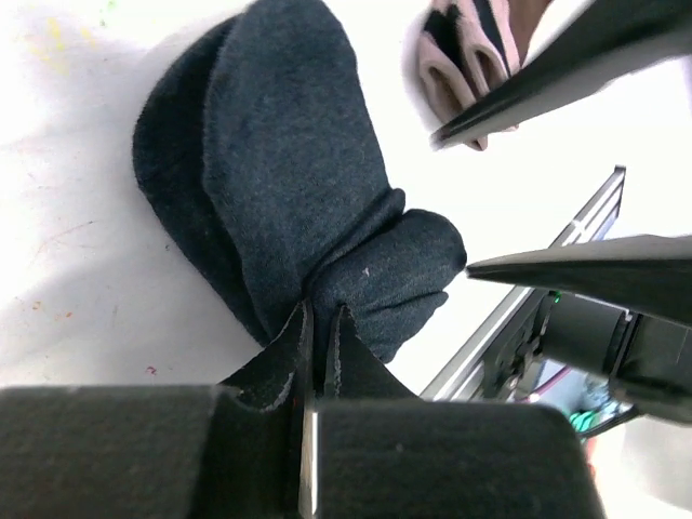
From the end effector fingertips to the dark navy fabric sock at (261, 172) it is 5.4 cm.
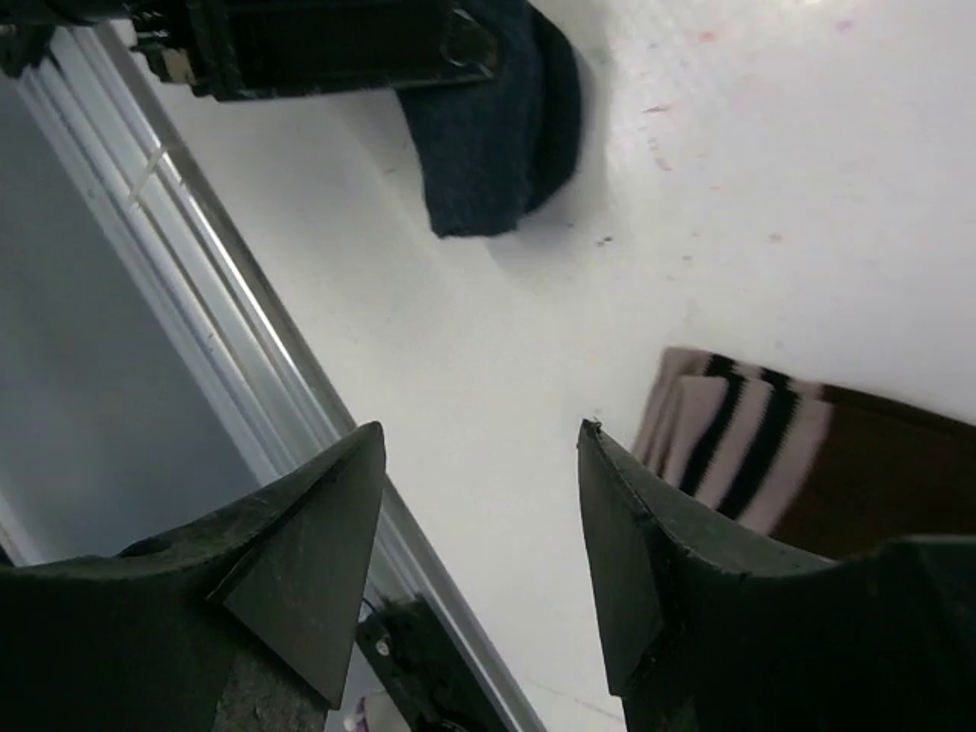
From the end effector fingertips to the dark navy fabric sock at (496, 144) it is 10.7 cm.
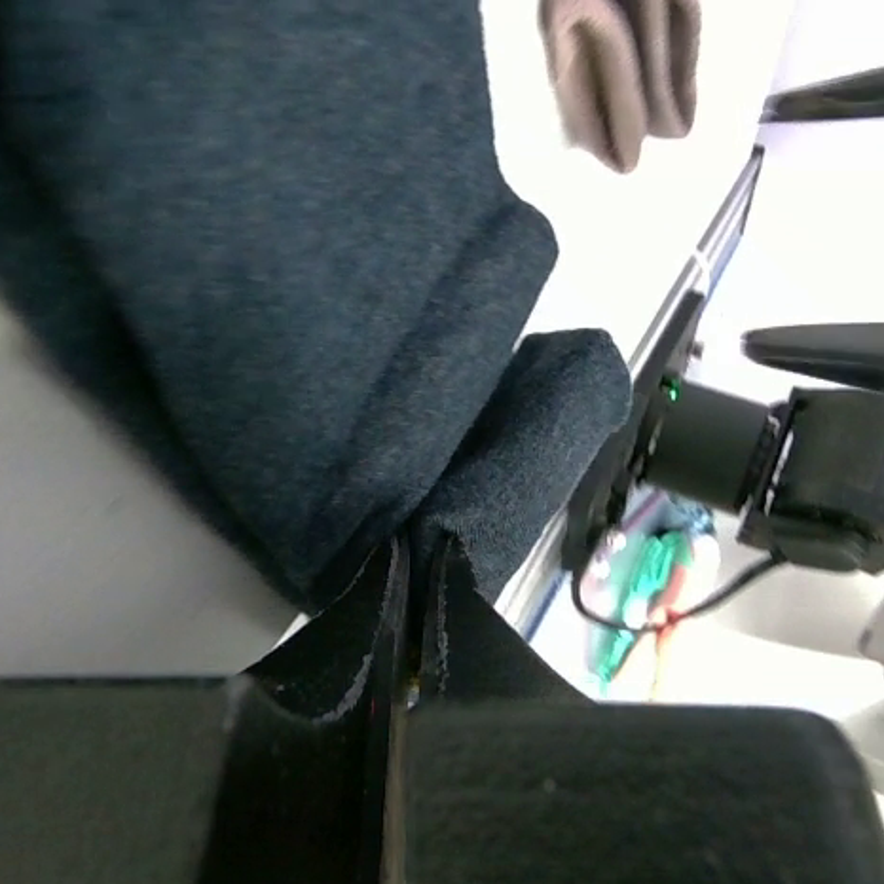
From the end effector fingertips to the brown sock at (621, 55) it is 11.1 cm.
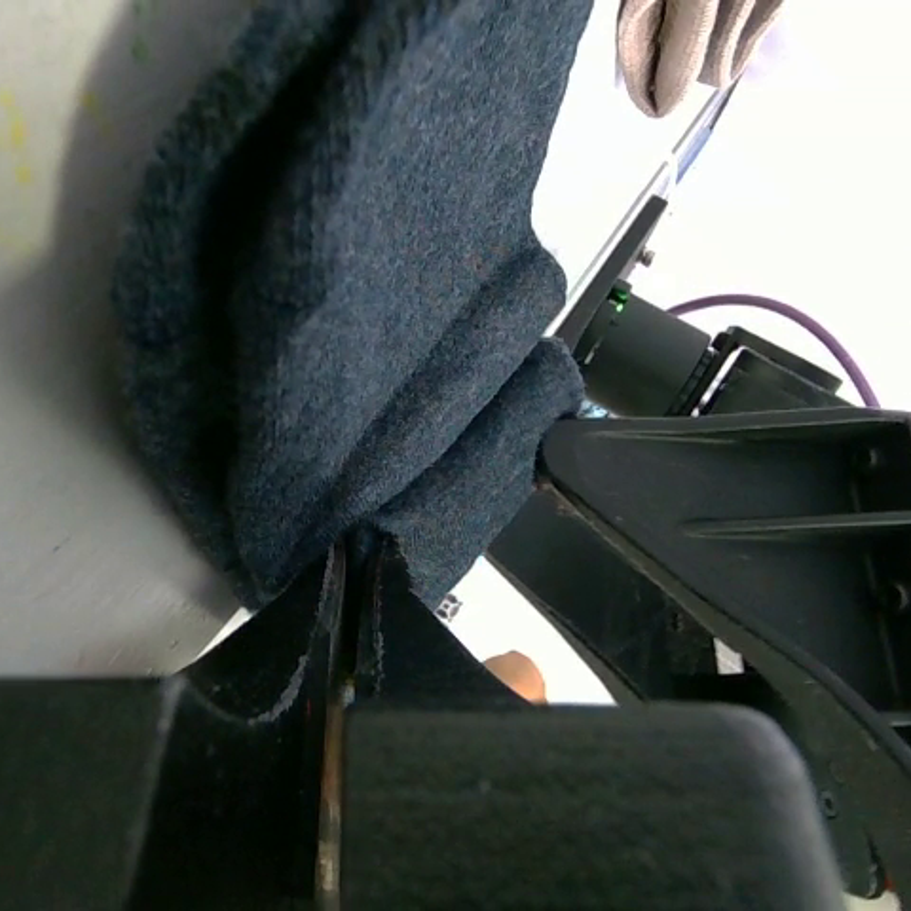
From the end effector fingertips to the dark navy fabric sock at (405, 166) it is 8.3 cm.
